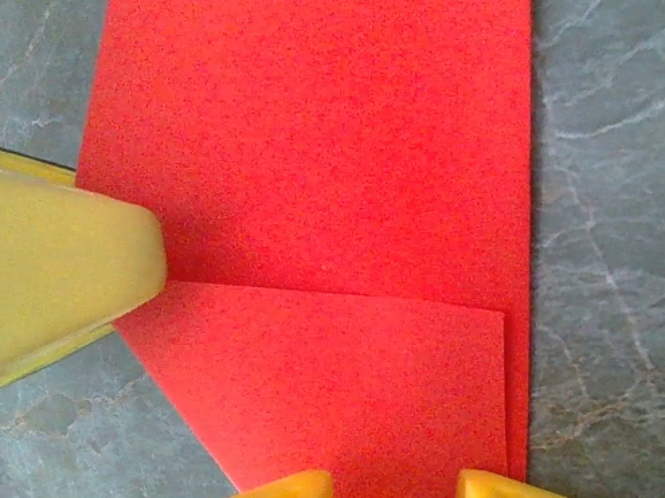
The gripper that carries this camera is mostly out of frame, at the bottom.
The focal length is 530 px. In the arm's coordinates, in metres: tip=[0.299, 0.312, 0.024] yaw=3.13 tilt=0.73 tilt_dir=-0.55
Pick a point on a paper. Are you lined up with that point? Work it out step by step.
Paper: at (352, 369)
Where the gripper would land if lowered straight down: (399, 494)
Offset right in the picture ≈ -0.009 m
Offset up in the picture ≈ 0.022 m
Picture right, in the arm's axes = (cos(yaw), sin(yaw)) = (cos(3.13), sin(3.13)) = (-1.000, 0.012)
Picture up, in the arm's axes = (-sin(yaw), cos(yaw)) = (-0.012, -1.000)
Move = offset right * picture right + offset up * picture up = -0.009 * (-1.000, 0.012) + 0.022 * (-0.012, -1.000) = (0.009, -0.022) m
Target = tip + move = (0.299, 0.312) + (0.009, -0.022) = (0.308, 0.290) m
Distance to move = sqrt(0.009^2 + (-0.022)^2) = 0.024 m
Lined up (within 0.02 m)? 0.024 >= 0.02, so no
